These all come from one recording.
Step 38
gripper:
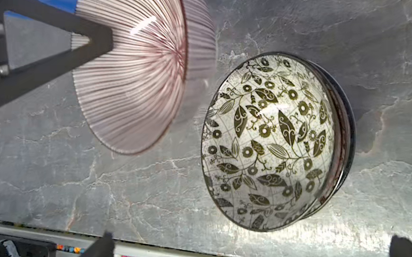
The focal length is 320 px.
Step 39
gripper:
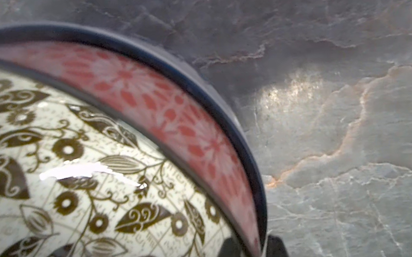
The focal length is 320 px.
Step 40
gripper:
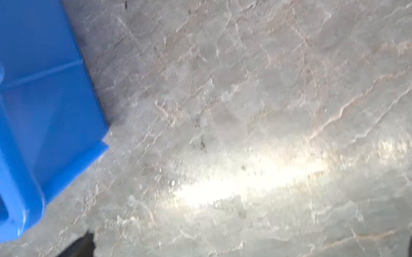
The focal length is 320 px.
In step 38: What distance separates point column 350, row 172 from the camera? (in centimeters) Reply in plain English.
Point column 350, row 172 sits about 27.7 centimeters away.

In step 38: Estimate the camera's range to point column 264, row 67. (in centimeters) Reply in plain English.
The depth is 24.7 centimeters.

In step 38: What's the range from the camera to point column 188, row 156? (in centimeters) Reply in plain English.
Approximately 37.8 centimeters.

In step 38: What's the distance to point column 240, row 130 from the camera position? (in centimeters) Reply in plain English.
28.4 centimeters.

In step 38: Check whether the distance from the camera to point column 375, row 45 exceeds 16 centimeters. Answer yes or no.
yes

